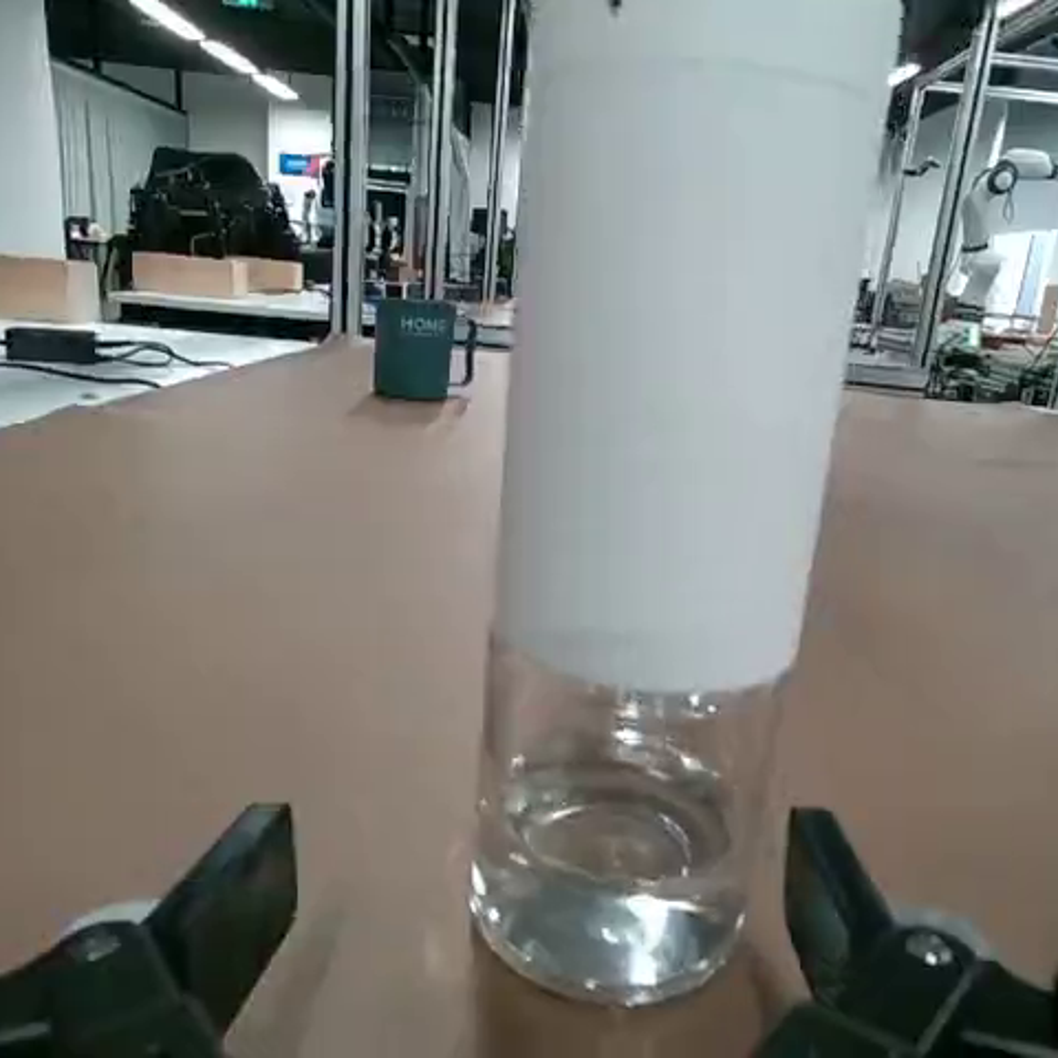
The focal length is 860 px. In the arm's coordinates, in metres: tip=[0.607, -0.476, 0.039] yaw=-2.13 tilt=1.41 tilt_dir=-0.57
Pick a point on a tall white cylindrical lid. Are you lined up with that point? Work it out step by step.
Tall white cylindrical lid: pixel (699, 166)
Where the gripper would land if lowered vertically: (547, 818)
Gap right in the picture ≈ 0.015 m
Gap up in the picture ≈ -0.006 m, ignoring height (the point only appears above the landing spot because of the viewpoint)
Picture right, in the arm's axes = (cos(yaw), sin(yaw)) = (cos(-2.13), sin(-2.13)) = (-0.531, -0.848)
Picture up, in the arm's axes = (-sin(yaw), cos(yaw)) = (0.848, -0.531)
Move = gap right × picture right + gap up × picture up = 0.015 × (-0.531, -0.848) + (-0.006) × (0.848, -0.531) = (-0.013, -0.010) m
Goal = tip + move = (0.607, -0.476) + (-0.013, -0.010) = (0.594, -0.486) m
Length of the move = √((-0.013)² + (-0.010)²) = 0.016 m
Lined up (within 0.02 m)? 0.016 < 0.02, so yes
